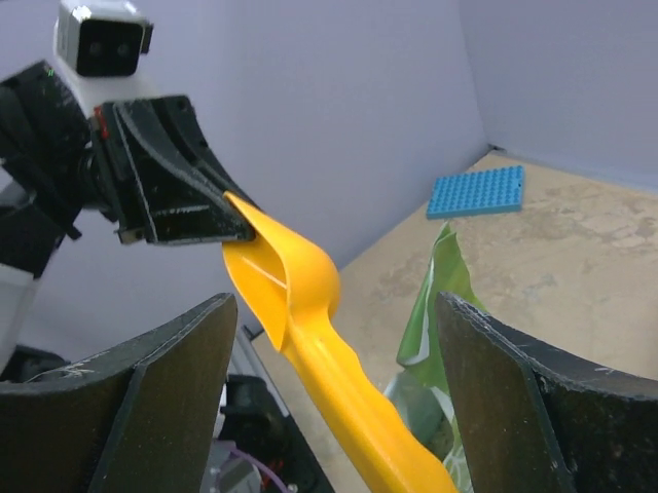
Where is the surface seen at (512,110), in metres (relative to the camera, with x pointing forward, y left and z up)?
(0.871, -0.380, 0.309)

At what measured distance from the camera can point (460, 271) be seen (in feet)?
1.23

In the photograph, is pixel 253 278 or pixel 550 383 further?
pixel 253 278

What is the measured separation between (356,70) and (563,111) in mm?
405

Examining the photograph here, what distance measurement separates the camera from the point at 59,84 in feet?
0.97

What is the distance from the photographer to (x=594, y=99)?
699mm

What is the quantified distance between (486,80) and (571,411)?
957 mm

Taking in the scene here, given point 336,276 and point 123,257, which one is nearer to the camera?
point 336,276

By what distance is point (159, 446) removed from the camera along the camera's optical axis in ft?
0.28

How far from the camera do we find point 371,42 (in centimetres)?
76.2

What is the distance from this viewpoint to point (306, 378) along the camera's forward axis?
180 millimetres

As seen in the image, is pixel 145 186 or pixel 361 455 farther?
pixel 145 186

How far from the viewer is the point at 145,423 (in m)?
0.08

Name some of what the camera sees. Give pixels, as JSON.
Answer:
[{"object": "green bag", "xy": [432, 308]}]

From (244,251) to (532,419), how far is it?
8.52 inches

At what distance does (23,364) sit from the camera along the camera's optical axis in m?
0.47

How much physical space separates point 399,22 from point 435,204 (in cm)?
37.0

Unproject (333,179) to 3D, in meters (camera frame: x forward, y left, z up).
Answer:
(0.841, 0.007, 0.153)
